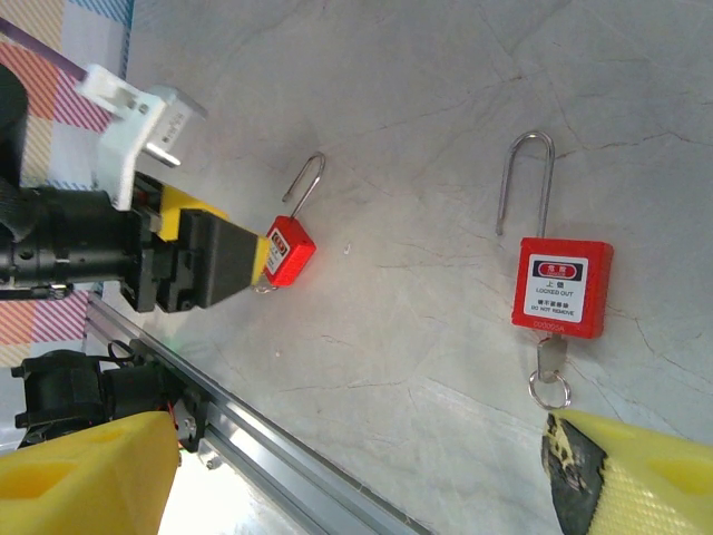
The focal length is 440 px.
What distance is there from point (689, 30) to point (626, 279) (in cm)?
11.3

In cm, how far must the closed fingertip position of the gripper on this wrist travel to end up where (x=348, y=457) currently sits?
25.1

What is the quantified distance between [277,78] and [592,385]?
0.347 metres

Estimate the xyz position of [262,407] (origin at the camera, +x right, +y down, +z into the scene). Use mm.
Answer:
(-80, 125, 394)

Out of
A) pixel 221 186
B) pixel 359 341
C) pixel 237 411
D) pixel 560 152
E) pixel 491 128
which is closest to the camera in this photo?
pixel 560 152

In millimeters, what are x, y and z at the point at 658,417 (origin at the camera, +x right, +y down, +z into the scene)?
(139, 67, 195)

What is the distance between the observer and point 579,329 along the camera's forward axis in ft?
0.654

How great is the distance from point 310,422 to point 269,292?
11.8cm

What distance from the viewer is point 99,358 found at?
18.80 inches

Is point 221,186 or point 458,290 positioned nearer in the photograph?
point 458,290

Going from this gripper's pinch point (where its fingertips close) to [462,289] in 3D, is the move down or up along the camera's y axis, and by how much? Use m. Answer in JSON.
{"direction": "up", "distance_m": 0.023}

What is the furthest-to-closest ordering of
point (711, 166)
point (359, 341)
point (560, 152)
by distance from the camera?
point (359, 341) → point (560, 152) → point (711, 166)

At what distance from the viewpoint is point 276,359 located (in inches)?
15.06

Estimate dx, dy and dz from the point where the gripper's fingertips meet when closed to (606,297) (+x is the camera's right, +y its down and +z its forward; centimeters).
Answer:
(12.2, -2.2, 11.8)

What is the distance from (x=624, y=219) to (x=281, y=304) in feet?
0.865

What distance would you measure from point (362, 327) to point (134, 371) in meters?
0.311

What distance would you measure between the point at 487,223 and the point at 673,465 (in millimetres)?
195

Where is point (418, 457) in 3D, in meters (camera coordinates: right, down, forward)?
(0.043, 0.121, 0.281)

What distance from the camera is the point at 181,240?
265 millimetres

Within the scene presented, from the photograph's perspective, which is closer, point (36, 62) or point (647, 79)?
point (647, 79)

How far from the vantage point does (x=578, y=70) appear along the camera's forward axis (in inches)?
8.79

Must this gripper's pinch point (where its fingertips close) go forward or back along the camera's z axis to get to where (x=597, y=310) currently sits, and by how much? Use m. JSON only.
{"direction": "forward", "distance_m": 0.106}

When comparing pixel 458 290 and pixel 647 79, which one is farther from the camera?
pixel 458 290

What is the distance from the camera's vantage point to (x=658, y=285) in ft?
0.646

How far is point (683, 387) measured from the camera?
0.190 m

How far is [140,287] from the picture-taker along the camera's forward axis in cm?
25.1

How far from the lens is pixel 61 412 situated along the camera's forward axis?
1.317 ft
